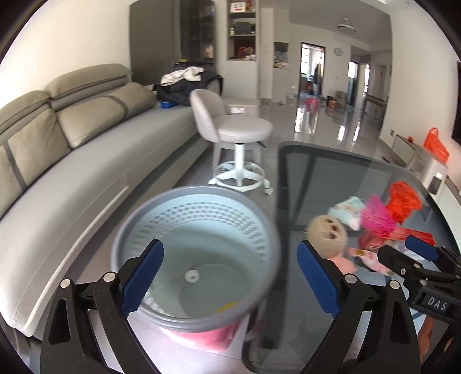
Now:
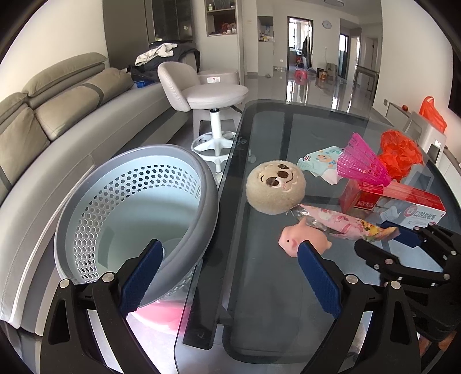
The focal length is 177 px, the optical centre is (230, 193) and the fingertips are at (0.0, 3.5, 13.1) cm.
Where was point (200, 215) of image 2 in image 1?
[271, 259]
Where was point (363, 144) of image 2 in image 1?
[378, 202]
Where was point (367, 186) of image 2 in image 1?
[379, 233]
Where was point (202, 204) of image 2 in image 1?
[270, 249]
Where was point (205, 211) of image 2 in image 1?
[274, 257]
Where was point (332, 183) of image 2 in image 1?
[355, 230]
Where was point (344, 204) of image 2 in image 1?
[362, 243]
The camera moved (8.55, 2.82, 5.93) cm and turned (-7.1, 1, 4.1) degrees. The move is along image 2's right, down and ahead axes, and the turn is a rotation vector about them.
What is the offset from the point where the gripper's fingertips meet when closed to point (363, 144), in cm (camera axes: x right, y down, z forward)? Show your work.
Match in image 1: (378, 202)
Lens distortion: too large to triangulate
Depth ≈ 13.6 cm
Right of the camera ≈ 13.4 cm
Down from the camera ≈ -4.9 cm
Offset = (right, down, depth) - fingertips = (13.4, -4.9, 13.6) - (0.0, 3.5, 13.1) = (13.4, -8.4, 0.5) cm
Between the fingers? no
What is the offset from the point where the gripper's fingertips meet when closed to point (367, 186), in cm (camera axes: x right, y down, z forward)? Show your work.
Match in image 1: (379, 233)
Lens distortion: too large to triangulate
Depth ≈ 15.3 cm
Right of the camera ≈ 15.2 cm
Down from the camera ≈ -0.7 cm
Offset = (right, down, depth) - fingertips = (15.2, -0.7, 15.3) - (0.0, 3.5, 13.1) = (15.2, -4.2, 2.2) cm
Between the fingers? no
